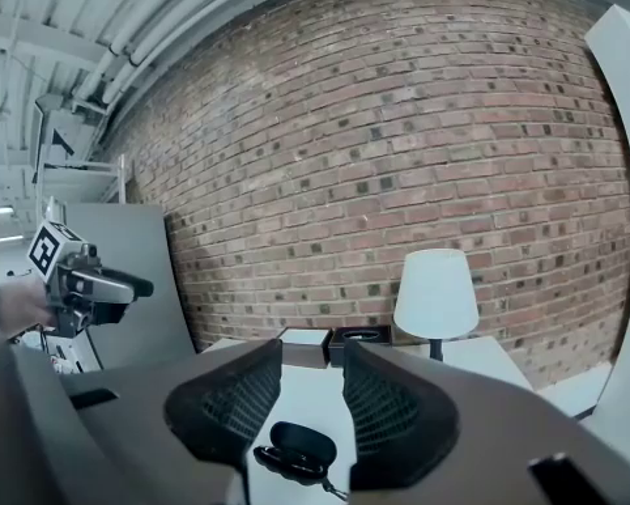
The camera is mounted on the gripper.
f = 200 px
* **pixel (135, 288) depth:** 216 mm.
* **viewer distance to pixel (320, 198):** 691 mm.
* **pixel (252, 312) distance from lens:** 877 mm.
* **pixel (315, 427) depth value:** 408 mm.
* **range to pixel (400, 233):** 623 mm.
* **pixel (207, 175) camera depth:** 848 mm.
